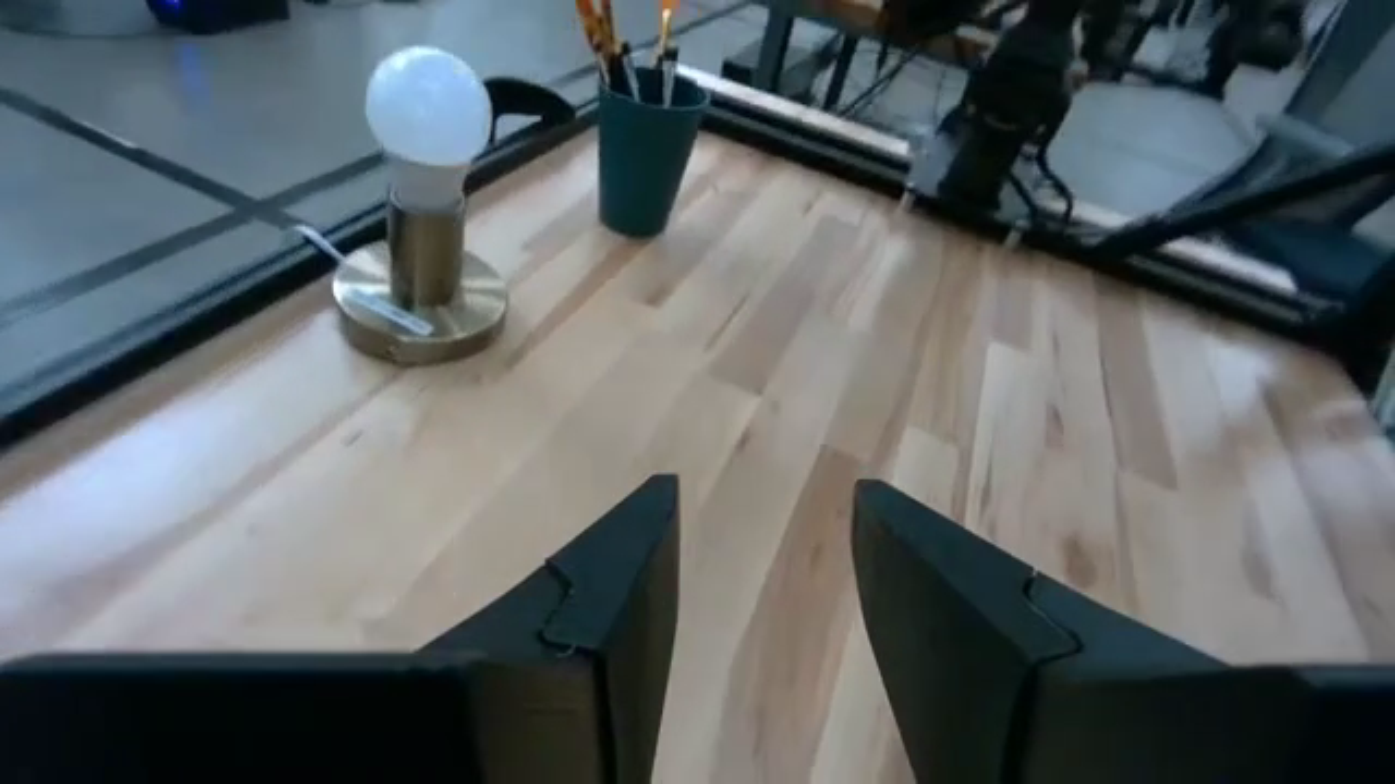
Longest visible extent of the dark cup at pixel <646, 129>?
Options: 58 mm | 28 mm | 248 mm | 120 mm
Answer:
120 mm
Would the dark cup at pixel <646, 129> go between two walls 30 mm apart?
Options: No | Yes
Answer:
No
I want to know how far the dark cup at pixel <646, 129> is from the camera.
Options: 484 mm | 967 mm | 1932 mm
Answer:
484 mm
